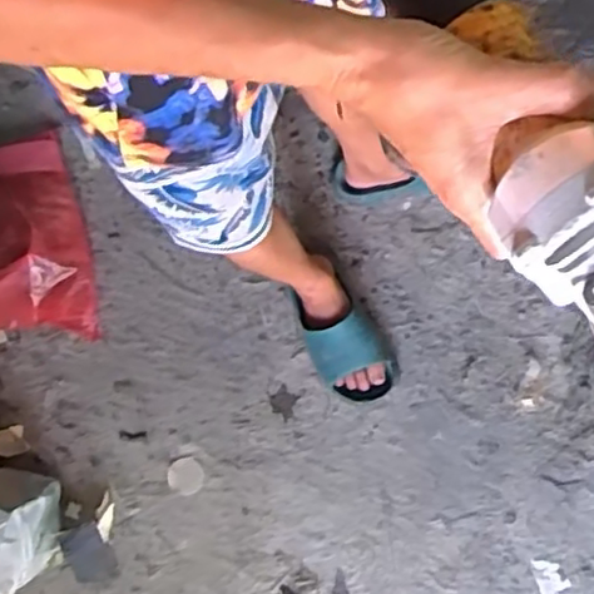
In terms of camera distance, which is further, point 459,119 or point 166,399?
point 166,399

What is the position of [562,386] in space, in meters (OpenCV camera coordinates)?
(0.398, 0.134, 1.189)

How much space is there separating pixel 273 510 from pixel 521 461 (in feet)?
1.238

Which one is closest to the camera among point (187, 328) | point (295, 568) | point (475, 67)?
point (475, 67)

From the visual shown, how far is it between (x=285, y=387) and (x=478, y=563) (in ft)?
1.263

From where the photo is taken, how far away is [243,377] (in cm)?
125.3

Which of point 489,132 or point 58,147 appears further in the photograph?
point 58,147

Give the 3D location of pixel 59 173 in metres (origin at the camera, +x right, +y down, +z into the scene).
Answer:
(-0.396, -0.205, 1.380)

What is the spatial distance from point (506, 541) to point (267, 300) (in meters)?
0.513

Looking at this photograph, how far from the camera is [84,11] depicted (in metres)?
0.368

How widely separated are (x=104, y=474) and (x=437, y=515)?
0.506m

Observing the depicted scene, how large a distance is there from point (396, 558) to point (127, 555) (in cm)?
39.8

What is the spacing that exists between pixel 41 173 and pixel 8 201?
0.290 ft

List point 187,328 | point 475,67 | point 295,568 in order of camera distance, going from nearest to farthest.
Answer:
point 475,67
point 295,568
point 187,328

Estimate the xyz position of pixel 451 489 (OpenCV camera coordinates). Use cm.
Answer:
(23.0, 28.5, 117.5)

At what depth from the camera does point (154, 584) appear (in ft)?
3.821

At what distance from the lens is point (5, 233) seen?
126.6 centimetres

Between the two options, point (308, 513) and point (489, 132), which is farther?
point (308, 513)

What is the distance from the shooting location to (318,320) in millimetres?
1205

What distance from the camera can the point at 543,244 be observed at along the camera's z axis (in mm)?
340

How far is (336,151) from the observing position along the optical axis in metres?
1.342

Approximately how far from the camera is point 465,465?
1184 mm

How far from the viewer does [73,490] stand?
1226 millimetres
